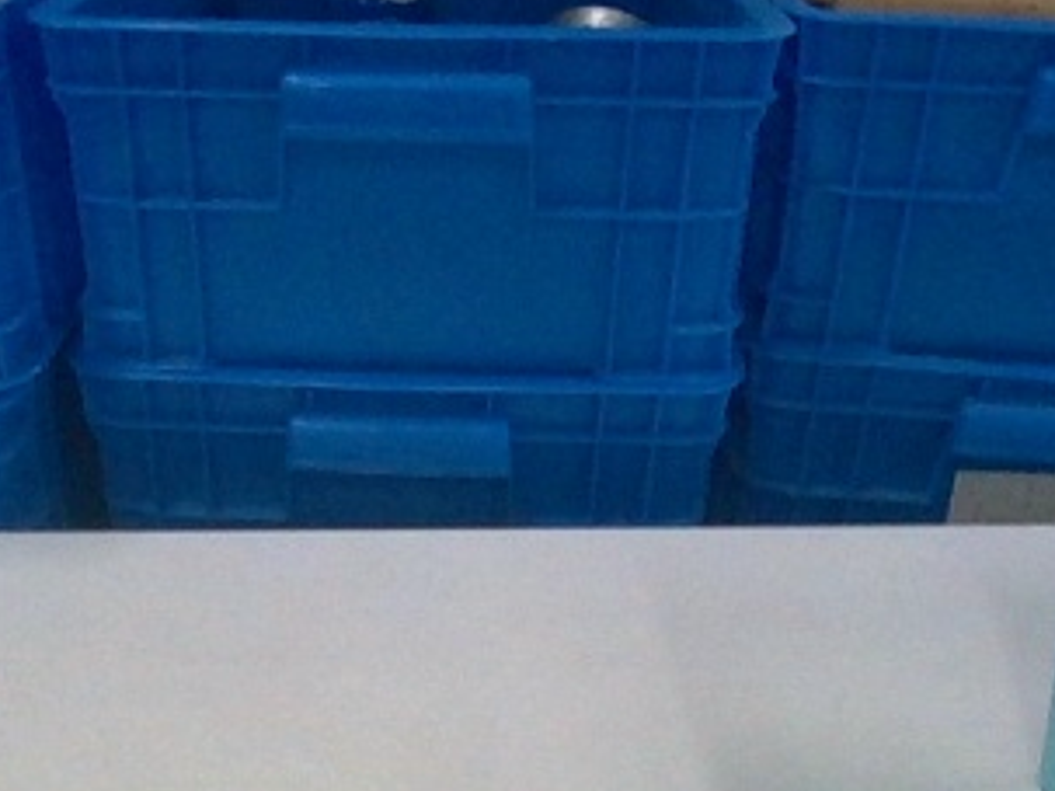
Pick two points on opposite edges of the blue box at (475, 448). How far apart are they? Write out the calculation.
Physical size ≈ 28.8 cm
Opposite edges: (97, 442), (710, 452)
Apparent size = √((710 − 97)² + (452 − 442)²) = 613 px
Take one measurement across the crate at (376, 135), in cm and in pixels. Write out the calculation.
Physical size ≈ 28.5 cm
Opposite edges: (70, 132), (752, 139)
Apparent size = √((752 − 70)² + (139 − 132)²) = 682 px
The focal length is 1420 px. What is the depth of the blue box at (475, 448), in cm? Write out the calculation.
Depth = focal length × physical size ÷ apparent size = 1420 × 28.8 ÷ 613 = 66.7 cm
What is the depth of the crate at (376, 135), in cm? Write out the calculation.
Depth = focal length × physical size ÷ apparent size = 1420 × 28.5 ÷ 682 = 59.3 cm
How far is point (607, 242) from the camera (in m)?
0.609
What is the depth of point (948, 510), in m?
0.709
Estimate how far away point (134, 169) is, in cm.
59.5
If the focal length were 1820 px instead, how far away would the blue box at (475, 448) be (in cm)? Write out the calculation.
Depth = focal length × physical size ÷ apparent size = 1820 × 28.8 ÷ 613 = 85.5 cm
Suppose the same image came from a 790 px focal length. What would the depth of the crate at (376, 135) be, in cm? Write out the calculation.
Depth = focal length × physical size ÷ apparent size = 790 × 28.5 ÷ 682 = 33.0 cm
